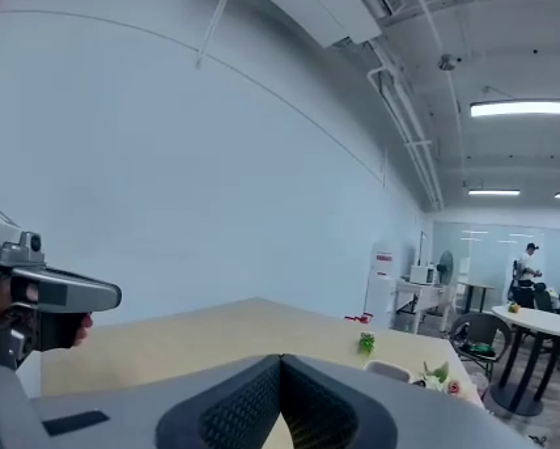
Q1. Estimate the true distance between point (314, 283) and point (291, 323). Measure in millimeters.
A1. Straight line: 888 mm.

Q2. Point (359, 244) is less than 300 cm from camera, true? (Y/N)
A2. Y

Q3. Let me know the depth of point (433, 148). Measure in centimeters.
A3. About 372 cm from the camera.

